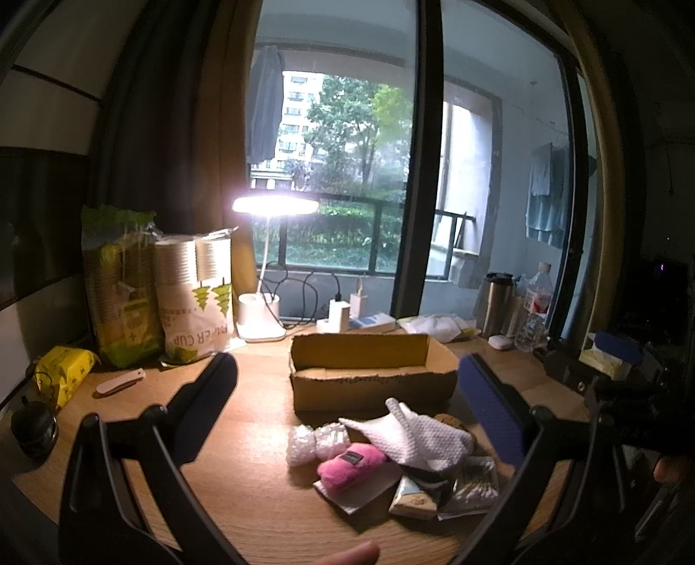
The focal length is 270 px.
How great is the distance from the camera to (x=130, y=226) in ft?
0.99

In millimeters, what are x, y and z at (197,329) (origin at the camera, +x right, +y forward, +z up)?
(-247, 392, -82)

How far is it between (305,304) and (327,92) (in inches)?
24.46

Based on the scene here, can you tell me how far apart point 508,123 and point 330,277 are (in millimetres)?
1186

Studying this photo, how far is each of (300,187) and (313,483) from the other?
664 mm

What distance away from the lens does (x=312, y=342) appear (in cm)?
44.3

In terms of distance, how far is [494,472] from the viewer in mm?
204

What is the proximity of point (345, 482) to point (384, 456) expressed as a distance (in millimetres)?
52

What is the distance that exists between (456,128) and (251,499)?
137.4cm

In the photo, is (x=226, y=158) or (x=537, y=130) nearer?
(x=226, y=158)

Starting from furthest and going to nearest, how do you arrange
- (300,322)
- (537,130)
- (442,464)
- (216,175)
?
1. (537,130)
2. (300,322)
3. (216,175)
4. (442,464)

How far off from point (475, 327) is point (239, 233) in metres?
0.64

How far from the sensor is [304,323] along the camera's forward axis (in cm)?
62.5

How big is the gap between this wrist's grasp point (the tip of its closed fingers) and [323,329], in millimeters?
461

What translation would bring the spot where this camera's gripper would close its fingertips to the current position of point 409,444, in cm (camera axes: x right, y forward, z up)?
(6.6, 9.9, -13.3)

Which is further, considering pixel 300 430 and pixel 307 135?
pixel 307 135

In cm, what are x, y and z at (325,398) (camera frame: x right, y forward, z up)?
(-2.6, 33.6, -16.1)

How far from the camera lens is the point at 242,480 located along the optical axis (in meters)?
0.21

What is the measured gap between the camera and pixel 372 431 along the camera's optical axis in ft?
0.88

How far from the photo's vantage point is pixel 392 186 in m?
0.74

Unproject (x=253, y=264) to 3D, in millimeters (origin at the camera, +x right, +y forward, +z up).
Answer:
(-208, 579, 35)

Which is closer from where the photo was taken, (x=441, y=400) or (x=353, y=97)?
(x=441, y=400)

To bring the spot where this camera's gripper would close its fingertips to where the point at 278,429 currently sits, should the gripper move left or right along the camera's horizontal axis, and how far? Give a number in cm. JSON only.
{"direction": "left", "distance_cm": 8.7}

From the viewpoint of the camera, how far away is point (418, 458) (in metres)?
0.22

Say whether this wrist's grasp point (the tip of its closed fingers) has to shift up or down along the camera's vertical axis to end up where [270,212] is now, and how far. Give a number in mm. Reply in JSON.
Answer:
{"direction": "up", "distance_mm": 152}

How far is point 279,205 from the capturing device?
1.426 feet

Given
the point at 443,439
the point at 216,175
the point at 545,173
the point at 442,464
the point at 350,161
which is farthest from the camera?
the point at 545,173
